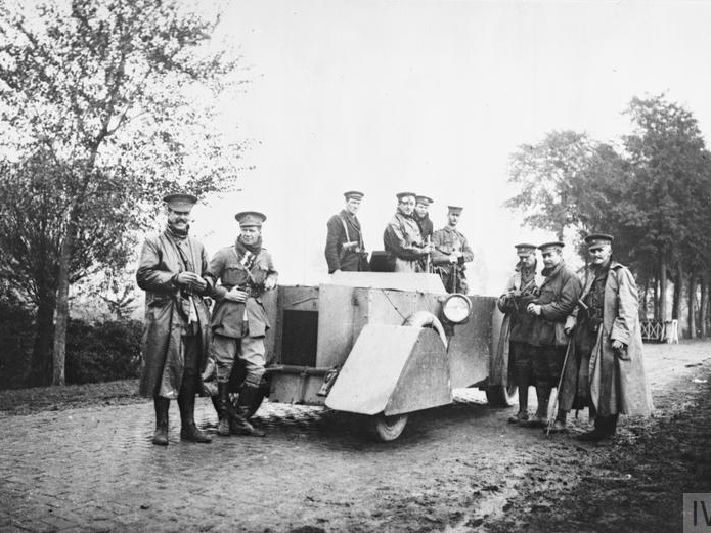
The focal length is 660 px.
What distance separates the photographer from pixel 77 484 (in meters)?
4.29

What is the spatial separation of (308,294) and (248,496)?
268 centimetres

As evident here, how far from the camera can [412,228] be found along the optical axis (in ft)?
25.9

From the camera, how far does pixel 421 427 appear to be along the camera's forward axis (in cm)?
685

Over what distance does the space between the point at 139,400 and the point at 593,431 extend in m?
5.79

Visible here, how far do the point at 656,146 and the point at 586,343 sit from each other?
75.4ft

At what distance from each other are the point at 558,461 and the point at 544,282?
7.26 ft

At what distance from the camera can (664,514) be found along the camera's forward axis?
3.96m

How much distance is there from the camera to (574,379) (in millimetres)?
6406

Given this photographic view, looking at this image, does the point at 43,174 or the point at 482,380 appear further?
the point at 43,174

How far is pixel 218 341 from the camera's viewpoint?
5991 millimetres

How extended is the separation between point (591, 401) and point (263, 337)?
3127 mm

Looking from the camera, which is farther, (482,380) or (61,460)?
(482,380)

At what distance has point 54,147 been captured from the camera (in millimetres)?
10691

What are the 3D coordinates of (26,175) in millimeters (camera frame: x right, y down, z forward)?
(-5231, -1445, 10497)

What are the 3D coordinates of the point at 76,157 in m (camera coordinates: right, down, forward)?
(-4.56, -1.79, 10.80)

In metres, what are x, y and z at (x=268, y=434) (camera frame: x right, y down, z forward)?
(-0.82, 1.58, 6.21)

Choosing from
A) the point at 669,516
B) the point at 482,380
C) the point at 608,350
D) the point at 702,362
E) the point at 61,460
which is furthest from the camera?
the point at 702,362

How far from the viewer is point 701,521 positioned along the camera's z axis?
3848 mm

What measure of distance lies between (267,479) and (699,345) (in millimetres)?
22707

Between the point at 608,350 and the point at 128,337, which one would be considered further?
the point at 128,337

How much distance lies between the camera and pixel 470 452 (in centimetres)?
567

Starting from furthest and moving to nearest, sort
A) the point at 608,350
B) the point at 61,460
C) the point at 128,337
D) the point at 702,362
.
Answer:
the point at 702,362 → the point at 128,337 → the point at 608,350 → the point at 61,460
